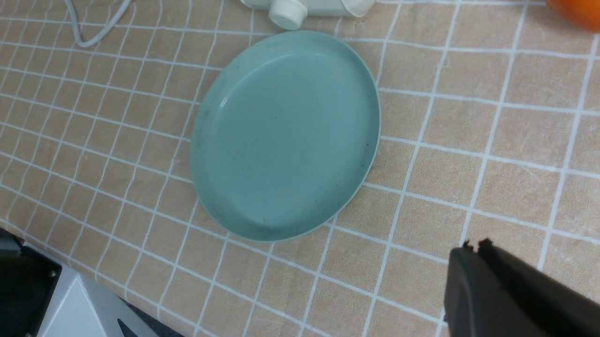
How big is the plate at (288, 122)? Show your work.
Real size ≈ 18.8 cm
Opposite edges: (236, 234), (334, 38)
Size in the image = √((334 − 236)² + (234 − 38)²) = 219 px
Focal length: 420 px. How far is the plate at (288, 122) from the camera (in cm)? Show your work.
Distance = focal length × real size ÷ size in the image = 420 × 18.8 ÷ 219 = 36.1 cm
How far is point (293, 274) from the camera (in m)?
0.35
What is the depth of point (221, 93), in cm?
41.5
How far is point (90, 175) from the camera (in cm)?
49.6
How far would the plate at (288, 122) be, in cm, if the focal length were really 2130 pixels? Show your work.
Distance = focal length × real size ÷ size in the image = 2130 × 18.8 ÷ 219 = 182.8 cm
